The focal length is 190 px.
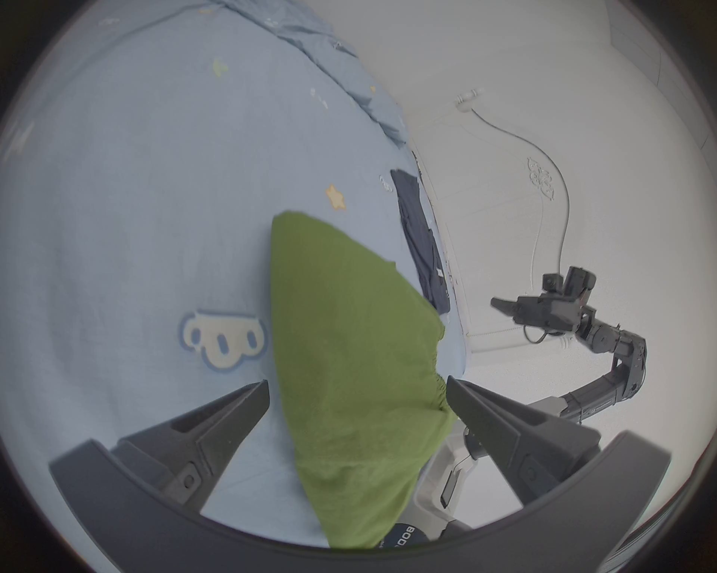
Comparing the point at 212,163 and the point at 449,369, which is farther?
the point at 449,369

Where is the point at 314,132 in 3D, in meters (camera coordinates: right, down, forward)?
(-0.062, -0.221, 0.227)

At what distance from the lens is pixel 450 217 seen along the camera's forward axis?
84.3 centimetres

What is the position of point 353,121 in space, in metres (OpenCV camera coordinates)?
(-0.011, -0.387, 0.367)

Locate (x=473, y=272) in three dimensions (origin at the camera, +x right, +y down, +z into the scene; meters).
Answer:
(0.506, -0.066, 0.771)

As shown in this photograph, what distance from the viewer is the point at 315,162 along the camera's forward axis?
21.4 cm

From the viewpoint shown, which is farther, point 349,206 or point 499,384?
point 499,384

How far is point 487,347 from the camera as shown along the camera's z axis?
0.71 metres

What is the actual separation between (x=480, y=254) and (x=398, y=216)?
56.1 cm

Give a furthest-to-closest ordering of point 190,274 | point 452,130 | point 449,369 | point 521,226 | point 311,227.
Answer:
point 452,130
point 521,226
point 449,369
point 311,227
point 190,274

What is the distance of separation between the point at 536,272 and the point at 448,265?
0.38 metres

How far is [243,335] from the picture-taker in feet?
0.36

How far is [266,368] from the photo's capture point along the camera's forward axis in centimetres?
11.6

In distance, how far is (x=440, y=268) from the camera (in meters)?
0.58

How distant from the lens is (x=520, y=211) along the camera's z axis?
0.65 meters

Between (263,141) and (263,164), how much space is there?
3.4 cm

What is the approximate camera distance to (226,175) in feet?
0.39

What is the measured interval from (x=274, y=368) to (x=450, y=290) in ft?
2.37

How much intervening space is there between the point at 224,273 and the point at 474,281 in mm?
886

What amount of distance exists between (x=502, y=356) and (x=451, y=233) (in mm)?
588

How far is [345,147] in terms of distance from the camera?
0.972 feet

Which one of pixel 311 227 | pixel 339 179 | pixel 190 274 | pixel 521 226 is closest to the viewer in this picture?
pixel 190 274

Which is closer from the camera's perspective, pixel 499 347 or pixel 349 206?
pixel 349 206
